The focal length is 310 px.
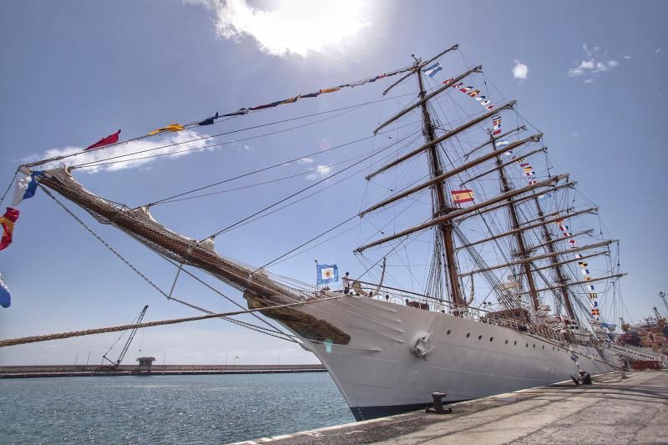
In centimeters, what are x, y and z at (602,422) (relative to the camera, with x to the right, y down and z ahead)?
(497, 371, 582)

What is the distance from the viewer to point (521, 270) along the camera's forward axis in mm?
30438

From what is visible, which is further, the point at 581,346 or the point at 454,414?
the point at 581,346

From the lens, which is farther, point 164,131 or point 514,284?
point 514,284

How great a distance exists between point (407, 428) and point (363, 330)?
157 inches

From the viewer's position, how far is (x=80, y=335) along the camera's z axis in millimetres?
4223

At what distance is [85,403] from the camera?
79.4 feet

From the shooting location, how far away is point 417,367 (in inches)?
389

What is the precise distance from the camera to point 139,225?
25.0 feet

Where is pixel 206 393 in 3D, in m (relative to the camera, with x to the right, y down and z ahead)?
(-13.91, 18.70, 34.34)

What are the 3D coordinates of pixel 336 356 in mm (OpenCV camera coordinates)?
(64, 4103, 9594)

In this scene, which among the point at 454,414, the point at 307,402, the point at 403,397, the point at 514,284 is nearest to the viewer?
the point at 454,414

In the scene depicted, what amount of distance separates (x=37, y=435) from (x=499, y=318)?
66.4ft

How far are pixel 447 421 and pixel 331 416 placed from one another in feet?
43.5

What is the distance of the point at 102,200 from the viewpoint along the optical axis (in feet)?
24.3

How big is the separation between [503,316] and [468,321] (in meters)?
7.28

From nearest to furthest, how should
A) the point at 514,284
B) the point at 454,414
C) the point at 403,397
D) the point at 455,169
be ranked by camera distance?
the point at 454,414
the point at 403,397
the point at 455,169
the point at 514,284

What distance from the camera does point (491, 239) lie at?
27.9 m

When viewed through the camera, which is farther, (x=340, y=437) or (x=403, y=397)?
(x=403, y=397)

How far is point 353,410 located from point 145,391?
38141 mm

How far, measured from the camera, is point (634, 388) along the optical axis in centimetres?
1116

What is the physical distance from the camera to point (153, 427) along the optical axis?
47.5 feet

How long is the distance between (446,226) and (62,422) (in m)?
22.4
